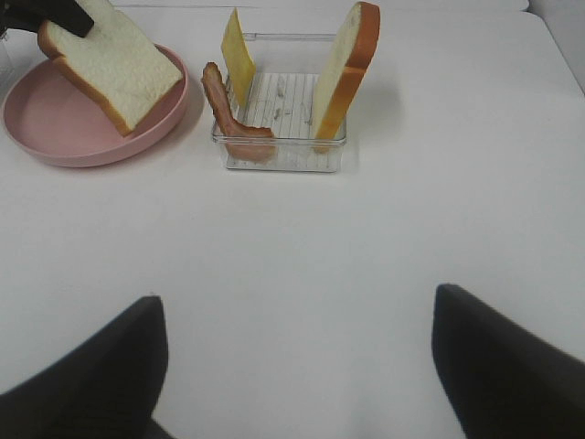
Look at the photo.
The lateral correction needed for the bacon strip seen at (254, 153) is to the left.
